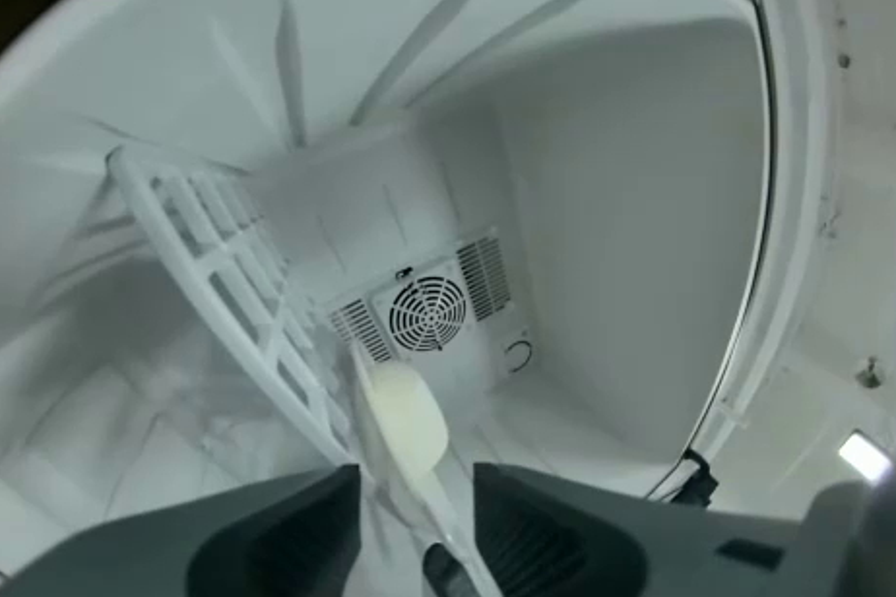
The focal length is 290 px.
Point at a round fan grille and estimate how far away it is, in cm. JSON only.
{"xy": [425, 314], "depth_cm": 28.2}
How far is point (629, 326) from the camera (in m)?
0.224
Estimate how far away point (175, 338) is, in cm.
20.3
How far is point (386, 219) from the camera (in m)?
0.237
